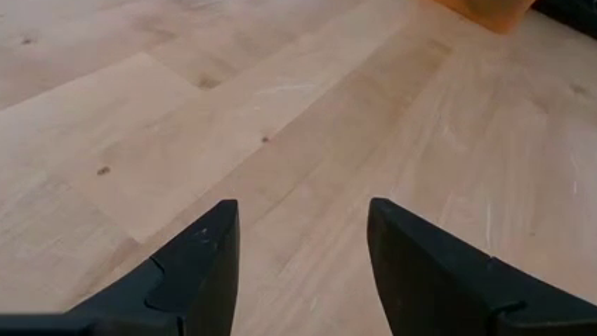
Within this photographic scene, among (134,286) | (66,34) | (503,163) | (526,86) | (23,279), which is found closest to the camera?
(134,286)

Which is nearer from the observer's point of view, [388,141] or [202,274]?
[202,274]

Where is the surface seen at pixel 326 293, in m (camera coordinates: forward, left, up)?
(0.188, -0.011, -0.050)

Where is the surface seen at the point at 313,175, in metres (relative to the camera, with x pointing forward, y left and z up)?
(0.237, -0.007, -0.003)

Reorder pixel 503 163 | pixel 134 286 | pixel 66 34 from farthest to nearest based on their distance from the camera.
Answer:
pixel 503 163 → pixel 66 34 → pixel 134 286

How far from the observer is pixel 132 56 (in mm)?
254

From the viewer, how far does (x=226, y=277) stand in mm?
87

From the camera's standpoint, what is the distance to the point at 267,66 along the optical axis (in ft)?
0.976

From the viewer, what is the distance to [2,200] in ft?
0.533

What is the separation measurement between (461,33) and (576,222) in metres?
0.247

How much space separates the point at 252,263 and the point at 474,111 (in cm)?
23.8

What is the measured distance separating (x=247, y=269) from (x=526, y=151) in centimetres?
24.2

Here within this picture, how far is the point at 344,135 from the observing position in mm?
272

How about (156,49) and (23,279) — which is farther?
(156,49)

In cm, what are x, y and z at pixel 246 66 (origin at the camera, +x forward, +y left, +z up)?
(28.9, 3.4, 6.5)

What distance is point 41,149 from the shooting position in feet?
0.607

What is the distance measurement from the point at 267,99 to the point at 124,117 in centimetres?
8.8

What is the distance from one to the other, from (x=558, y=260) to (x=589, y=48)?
1.435 feet

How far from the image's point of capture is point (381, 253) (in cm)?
9.8

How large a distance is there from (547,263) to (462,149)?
8.5cm

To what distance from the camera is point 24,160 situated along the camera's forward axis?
0.178 m

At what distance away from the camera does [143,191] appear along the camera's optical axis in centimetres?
19.0

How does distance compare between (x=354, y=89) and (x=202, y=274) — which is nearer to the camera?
(x=202, y=274)
